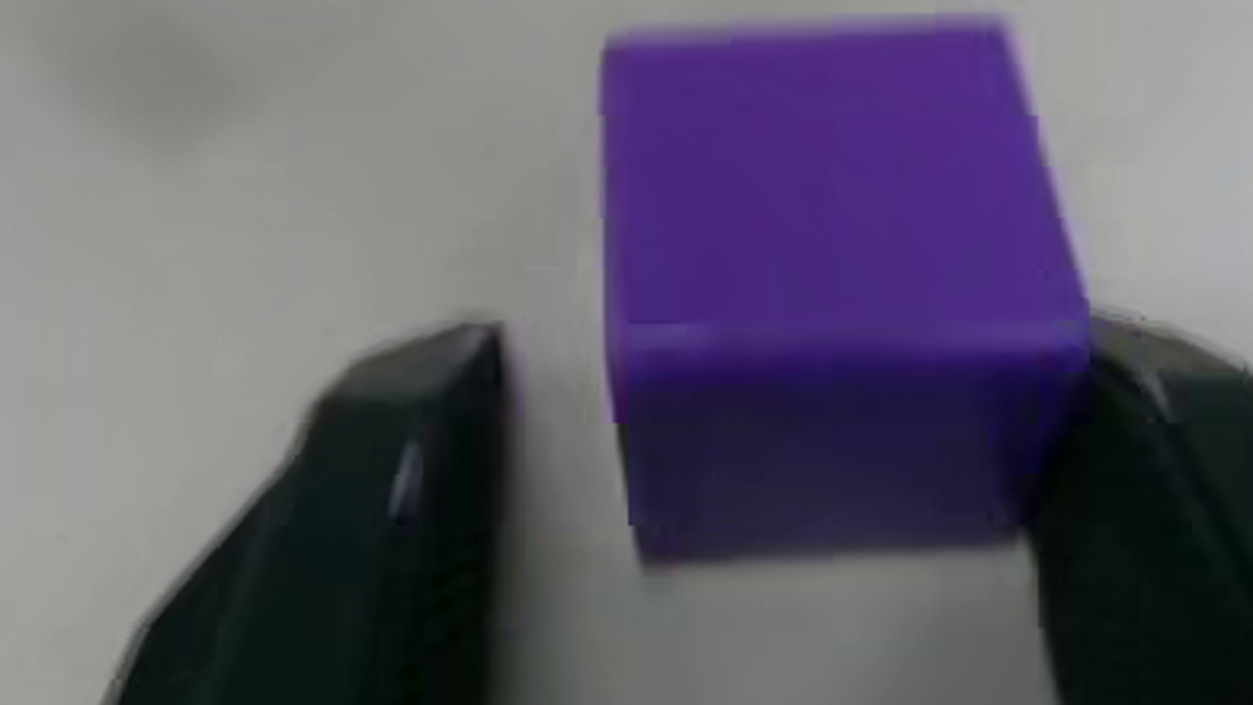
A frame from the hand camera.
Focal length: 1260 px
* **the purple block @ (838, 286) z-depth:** 75 mm
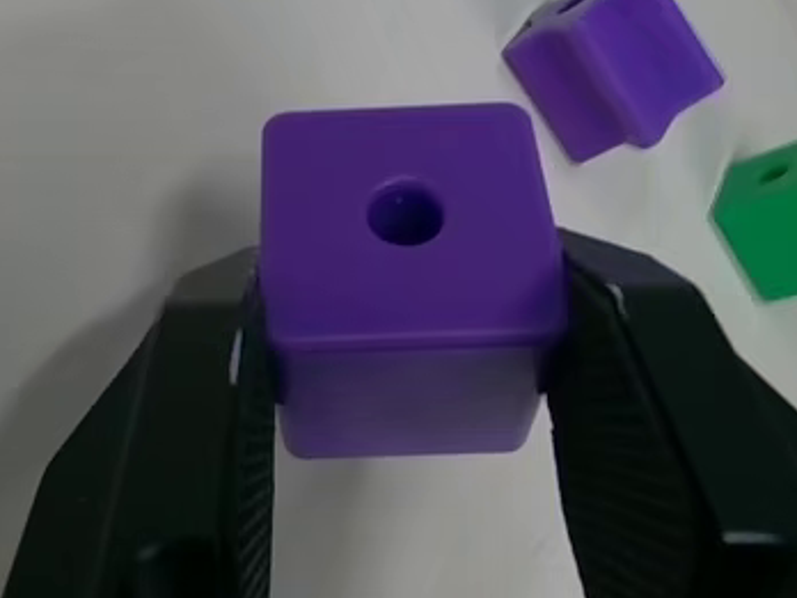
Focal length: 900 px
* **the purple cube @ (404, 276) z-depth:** 86 mm
